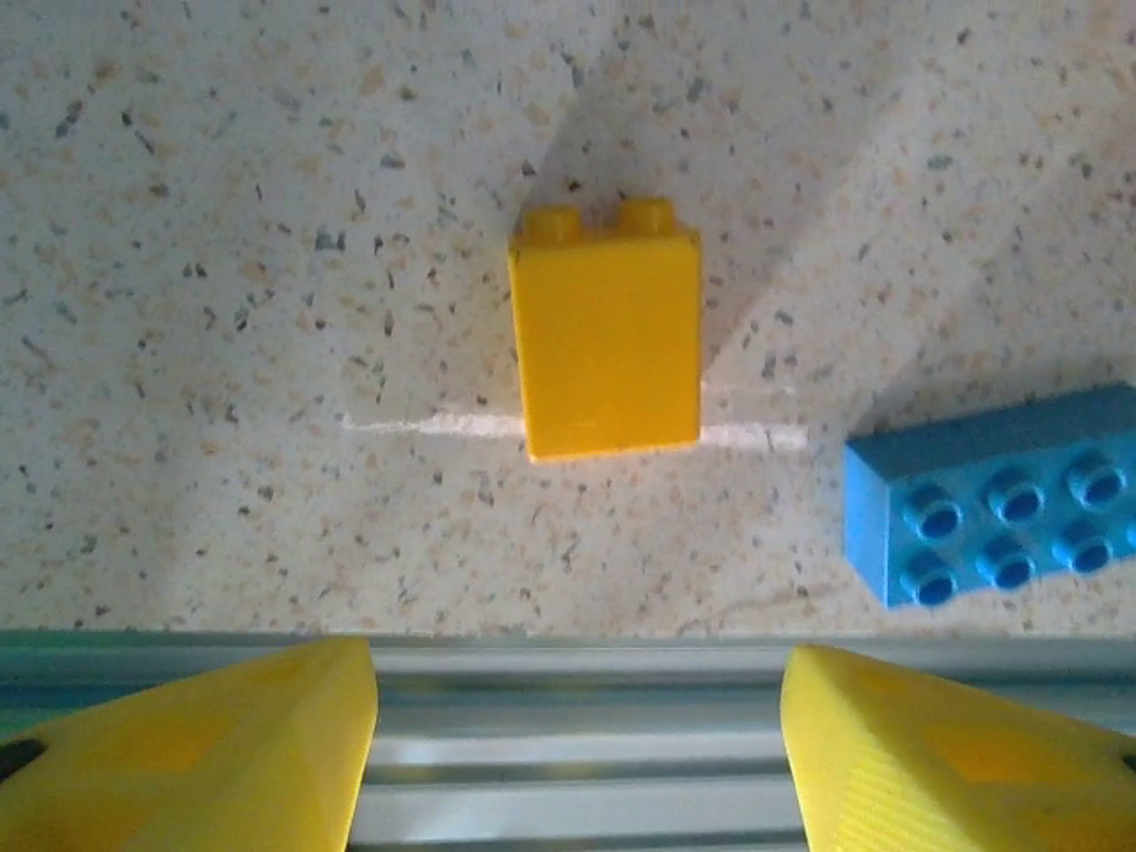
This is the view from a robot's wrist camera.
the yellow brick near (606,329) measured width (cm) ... 3.1
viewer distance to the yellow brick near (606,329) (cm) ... 11.6
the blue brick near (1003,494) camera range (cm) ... 12.9
